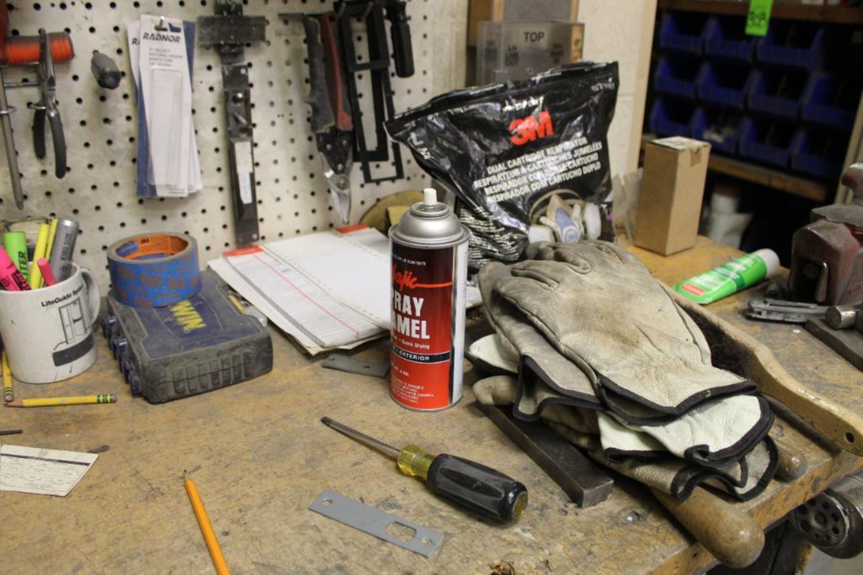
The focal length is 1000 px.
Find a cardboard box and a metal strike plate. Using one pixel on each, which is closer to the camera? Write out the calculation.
Cardboard box: pixel (671, 194), depth ≈ 127.3 cm
Metal strike plate: pixel (376, 522), depth ≈ 78.1 cm
Comparison: 78.1 < 127.3
Closer to the camera: metal strike plate
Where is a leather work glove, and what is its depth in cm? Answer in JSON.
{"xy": [654, 466], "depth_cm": 78.8}
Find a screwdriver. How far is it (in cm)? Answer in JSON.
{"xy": [454, 477], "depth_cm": 79.8}
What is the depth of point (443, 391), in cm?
91.5
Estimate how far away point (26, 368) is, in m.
0.943
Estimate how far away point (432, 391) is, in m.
0.912
